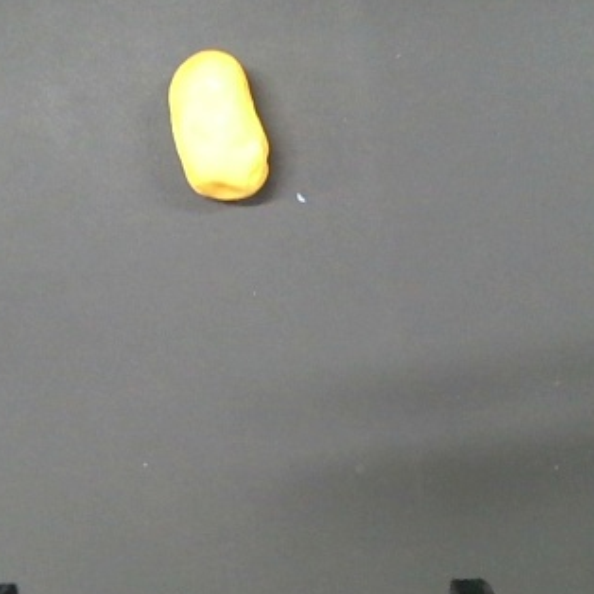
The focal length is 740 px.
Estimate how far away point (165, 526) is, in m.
0.556
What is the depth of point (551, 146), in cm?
50.3
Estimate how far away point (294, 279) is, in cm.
52.1
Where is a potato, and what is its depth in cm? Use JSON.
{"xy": [222, 140], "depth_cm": 45.8}
